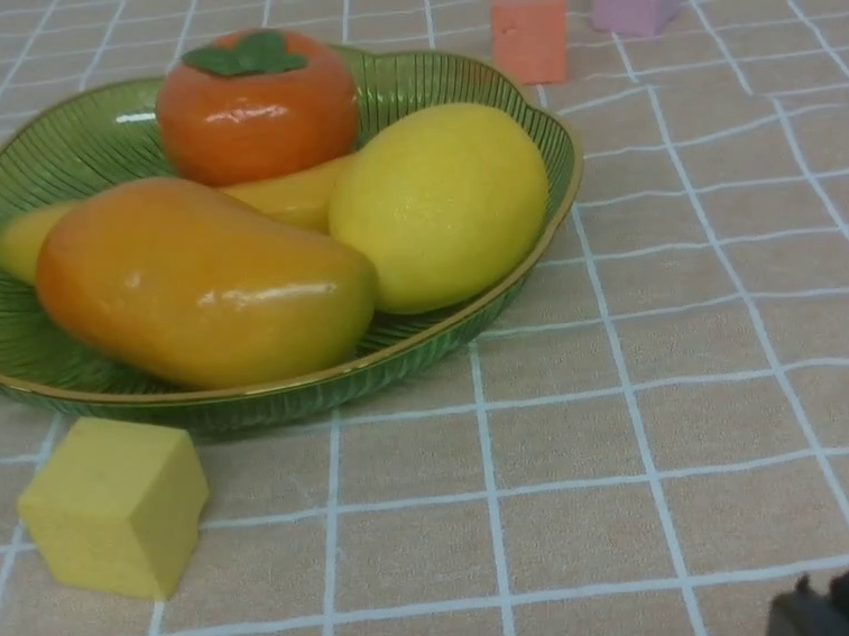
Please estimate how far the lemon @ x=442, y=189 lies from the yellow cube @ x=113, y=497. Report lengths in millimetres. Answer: The straight-line distance between the lemon @ x=442, y=189 and the yellow cube @ x=113, y=497 is 140 mm.
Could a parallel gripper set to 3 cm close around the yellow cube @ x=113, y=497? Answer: no
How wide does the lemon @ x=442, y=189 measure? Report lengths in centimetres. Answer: Measured across, the lemon @ x=442, y=189 comes to 6.9 cm.
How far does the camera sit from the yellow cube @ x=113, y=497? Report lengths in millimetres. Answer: Along the camera's viewing axis, the yellow cube @ x=113, y=497 is 269 mm out.
